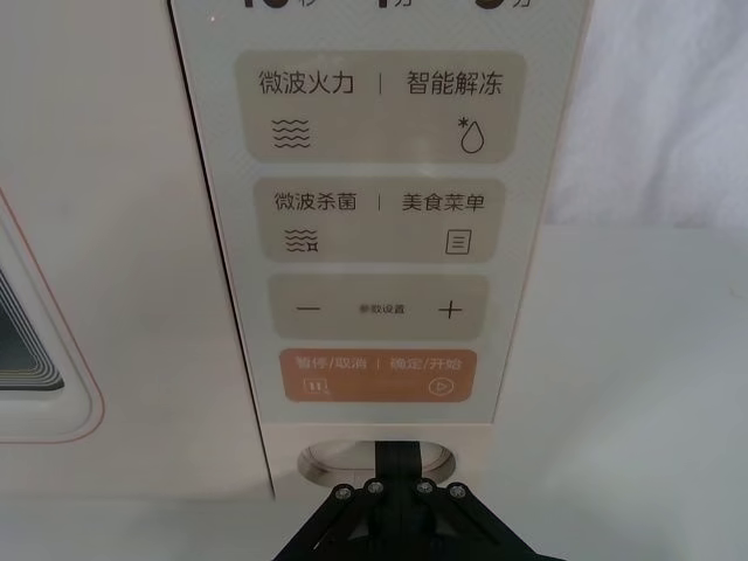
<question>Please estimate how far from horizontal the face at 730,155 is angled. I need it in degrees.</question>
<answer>86°.</answer>
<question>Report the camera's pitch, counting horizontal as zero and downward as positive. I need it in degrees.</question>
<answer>36°.</answer>
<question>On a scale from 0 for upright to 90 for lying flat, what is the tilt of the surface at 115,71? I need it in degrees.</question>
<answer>0°.</answer>
